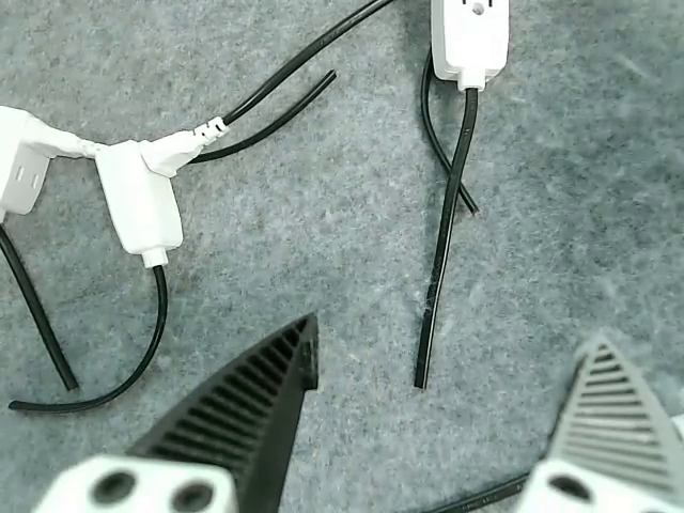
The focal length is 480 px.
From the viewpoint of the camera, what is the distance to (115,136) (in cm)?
24.8

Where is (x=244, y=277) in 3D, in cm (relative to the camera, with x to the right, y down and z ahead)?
(-4.4, 0.9, 22.2)

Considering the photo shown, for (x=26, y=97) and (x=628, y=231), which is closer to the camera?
(x=628, y=231)

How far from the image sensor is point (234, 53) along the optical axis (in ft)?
0.80

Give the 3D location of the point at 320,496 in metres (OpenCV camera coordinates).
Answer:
(-0.008, 0.099, 0.201)

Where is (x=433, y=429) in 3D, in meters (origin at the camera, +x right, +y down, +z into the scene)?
(0.038, 0.070, 0.197)

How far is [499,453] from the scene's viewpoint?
19.2 centimetres

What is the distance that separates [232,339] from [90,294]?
0.253ft

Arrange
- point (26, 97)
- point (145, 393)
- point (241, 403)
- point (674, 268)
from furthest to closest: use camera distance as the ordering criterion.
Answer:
point (26, 97) > point (145, 393) > point (674, 268) > point (241, 403)

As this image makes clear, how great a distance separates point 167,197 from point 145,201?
16 mm

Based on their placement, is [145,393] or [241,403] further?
[145,393]

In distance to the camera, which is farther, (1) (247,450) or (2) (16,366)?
(2) (16,366)

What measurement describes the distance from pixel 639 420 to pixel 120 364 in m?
0.21

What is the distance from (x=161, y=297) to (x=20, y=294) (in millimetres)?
83

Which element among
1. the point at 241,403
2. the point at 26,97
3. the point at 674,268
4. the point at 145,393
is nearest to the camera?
the point at 241,403

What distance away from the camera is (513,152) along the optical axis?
0.689 feet

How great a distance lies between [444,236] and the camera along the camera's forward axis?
204mm

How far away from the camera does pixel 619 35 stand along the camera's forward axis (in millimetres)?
210

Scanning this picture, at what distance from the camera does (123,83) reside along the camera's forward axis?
0.25 meters

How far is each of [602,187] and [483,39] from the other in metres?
0.08

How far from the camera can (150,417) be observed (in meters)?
0.22

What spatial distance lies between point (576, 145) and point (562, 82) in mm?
29

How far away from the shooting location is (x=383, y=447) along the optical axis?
0.655 ft
